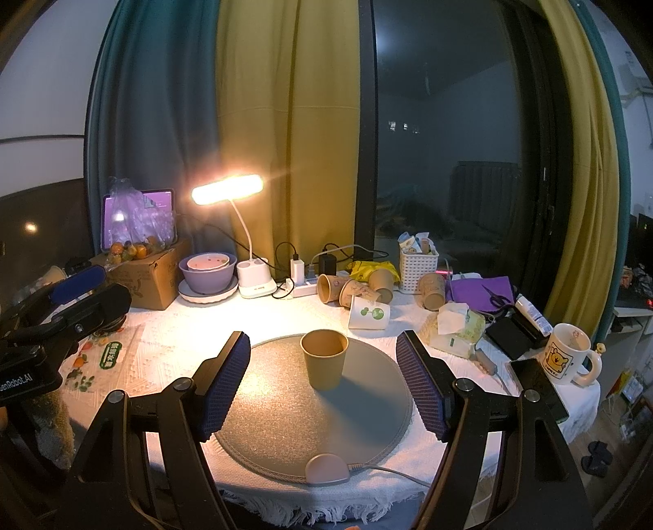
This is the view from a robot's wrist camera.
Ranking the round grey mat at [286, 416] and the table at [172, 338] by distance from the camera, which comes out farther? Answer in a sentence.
In terms of distance to the camera, between the round grey mat at [286, 416] and the table at [172, 338] the larger belongs to the table.
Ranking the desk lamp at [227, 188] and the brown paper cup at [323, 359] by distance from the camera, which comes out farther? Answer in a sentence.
In terms of distance to the camera, between the desk lamp at [227, 188] and the brown paper cup at [323, 359] the larger belongs to the desk lamp.
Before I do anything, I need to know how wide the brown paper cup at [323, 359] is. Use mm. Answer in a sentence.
The brown paper cup at [323, 359] measures 59 millimeters across.
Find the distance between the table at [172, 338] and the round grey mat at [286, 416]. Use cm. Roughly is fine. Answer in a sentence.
A straight line from the table at [172, 338] to the round grey mat at [286, 416] would be 31 centimeters long.
